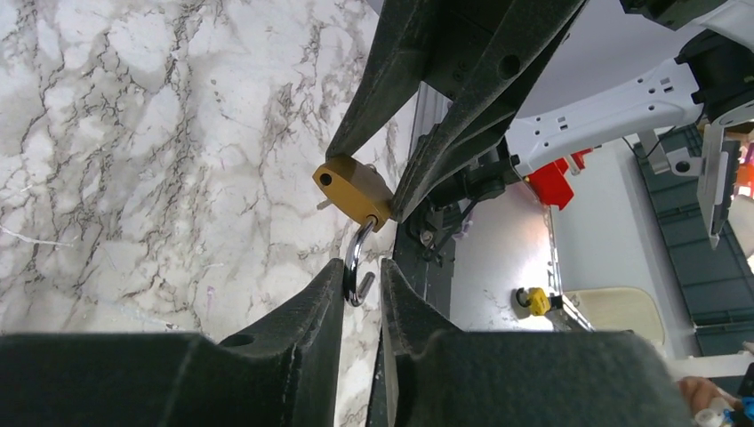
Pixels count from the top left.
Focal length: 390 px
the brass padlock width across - 0.036 m
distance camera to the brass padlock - 0.164 m
